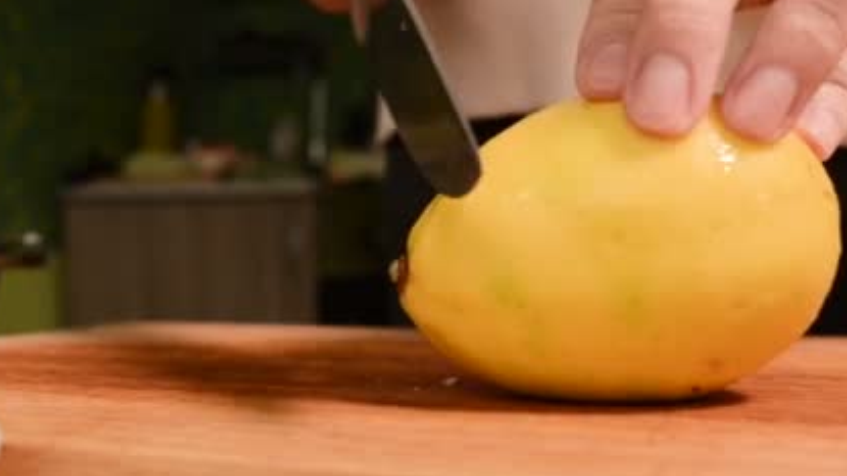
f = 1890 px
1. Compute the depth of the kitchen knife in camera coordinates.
About 40.8 cm.
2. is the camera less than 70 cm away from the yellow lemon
Yes.
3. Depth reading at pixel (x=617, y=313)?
About 38.3 cm.
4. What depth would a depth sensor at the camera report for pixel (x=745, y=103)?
About 39.1 cm.
